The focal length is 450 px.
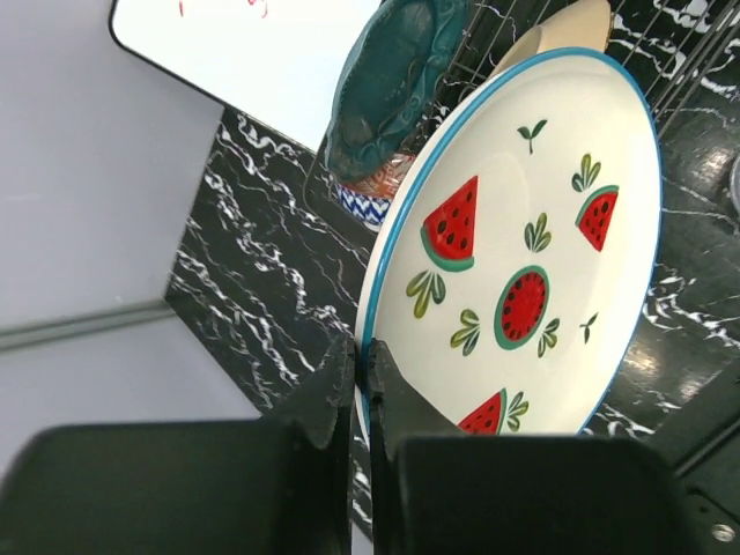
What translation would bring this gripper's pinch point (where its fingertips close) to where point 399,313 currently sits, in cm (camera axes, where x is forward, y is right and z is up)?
(0.5, 1.1, 0.8)

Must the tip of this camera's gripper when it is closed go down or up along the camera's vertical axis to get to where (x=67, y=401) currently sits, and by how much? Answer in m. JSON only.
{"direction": "down", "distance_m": 0.150}

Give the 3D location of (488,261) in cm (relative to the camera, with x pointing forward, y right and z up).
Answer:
(18.2, 4.7, 0.8)

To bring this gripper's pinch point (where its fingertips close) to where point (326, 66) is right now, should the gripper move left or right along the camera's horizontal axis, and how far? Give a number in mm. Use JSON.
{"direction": "left", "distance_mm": 48}

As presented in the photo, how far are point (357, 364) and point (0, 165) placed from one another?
0.597 m

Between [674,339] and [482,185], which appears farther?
[674,339]

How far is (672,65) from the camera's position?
37.8 cm

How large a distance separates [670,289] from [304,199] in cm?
43.4

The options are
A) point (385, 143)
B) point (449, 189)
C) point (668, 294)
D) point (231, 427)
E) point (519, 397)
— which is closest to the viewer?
point (231, 427)

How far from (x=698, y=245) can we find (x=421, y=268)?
0.350 metres

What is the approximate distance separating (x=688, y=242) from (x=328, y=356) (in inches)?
15.62

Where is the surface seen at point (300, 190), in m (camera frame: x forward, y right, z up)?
(0.629, -0.100, 0.128)

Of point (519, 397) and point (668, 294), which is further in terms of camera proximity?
point (668, 294)

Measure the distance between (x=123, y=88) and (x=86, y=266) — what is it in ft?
0.924

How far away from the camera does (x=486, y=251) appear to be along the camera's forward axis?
0.587ft

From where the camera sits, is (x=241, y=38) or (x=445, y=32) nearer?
(x=445, y=32)

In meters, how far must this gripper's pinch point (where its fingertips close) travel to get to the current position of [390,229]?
0.040

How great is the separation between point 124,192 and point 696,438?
0.751 meters

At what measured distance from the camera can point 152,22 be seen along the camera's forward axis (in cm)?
50.1

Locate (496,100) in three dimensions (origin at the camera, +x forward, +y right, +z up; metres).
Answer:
(0.143, 0.040, 0.058)

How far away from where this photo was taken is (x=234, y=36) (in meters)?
0.498

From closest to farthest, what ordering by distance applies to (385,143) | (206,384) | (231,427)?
(231,427)
(385,143)
(206,384)

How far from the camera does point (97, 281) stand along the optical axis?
2.361 feet

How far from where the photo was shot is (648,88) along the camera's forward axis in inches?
15.33

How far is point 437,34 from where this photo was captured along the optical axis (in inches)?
16.50

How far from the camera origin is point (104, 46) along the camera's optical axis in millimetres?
524

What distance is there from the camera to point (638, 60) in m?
0.390
